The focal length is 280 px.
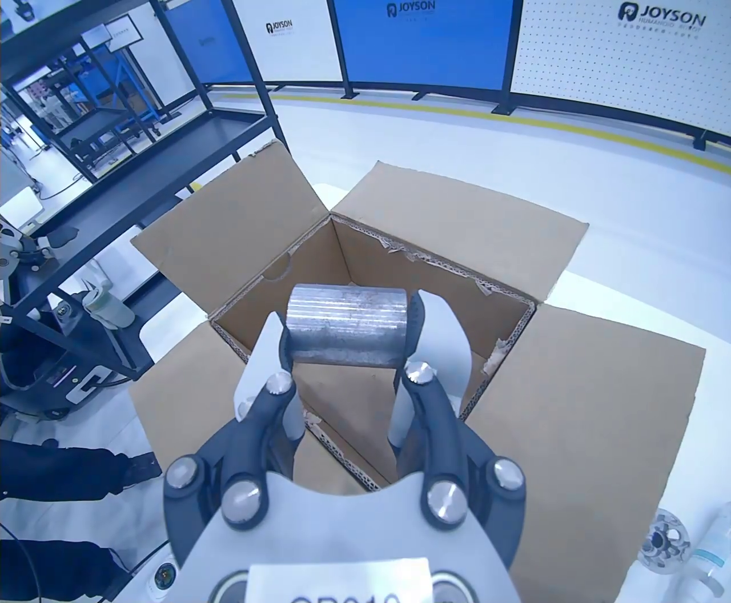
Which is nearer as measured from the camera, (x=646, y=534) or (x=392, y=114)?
(x=646, y=534)

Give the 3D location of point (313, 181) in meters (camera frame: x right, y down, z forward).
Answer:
(-0.324, -0.853, 1.900)

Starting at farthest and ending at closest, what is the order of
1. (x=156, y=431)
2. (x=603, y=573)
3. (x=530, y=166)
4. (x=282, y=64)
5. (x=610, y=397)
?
(x=282, y=64), (x=530, y=166), (x=156, y=431), (x=610, y=397), (x=603, y=573)

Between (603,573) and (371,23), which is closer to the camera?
(603,573)

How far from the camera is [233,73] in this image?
2915 millimetres

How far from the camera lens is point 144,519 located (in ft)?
2.864

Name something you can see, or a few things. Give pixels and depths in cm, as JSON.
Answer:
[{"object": "open cardboard box", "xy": [451, 257], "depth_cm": 31.1}, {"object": "grey metal cylinder", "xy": [342, 317], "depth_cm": 10.9}]

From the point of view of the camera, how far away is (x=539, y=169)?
1.564 m

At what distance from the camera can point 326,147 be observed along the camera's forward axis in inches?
84.51

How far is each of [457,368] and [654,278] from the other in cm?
155.8

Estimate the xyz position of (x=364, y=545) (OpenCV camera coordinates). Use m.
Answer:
(0.001, 0.044, 0.050)

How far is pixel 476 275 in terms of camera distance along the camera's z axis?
0.983 ft

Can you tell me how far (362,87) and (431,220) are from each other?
298.1 centimetres

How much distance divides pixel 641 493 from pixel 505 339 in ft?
0.658

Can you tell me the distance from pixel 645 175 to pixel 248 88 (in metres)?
3.839

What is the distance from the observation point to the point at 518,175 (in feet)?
5.160

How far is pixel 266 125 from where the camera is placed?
73.7 cm

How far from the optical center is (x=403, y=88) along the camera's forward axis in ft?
7.682
